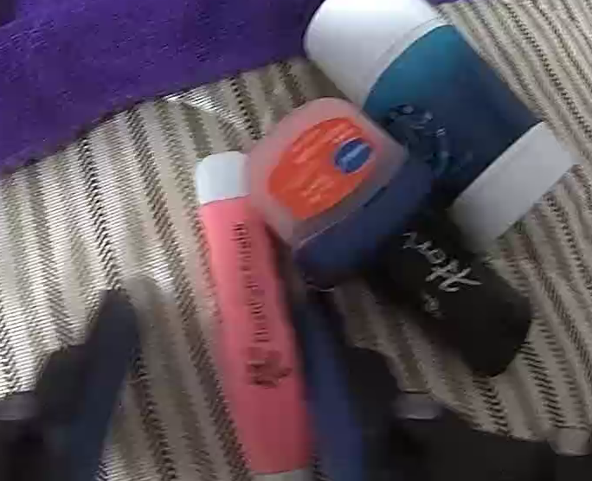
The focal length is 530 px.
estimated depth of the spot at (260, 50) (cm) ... 14
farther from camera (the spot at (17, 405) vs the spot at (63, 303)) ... spot at (63, 303)
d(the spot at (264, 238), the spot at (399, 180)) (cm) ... 3
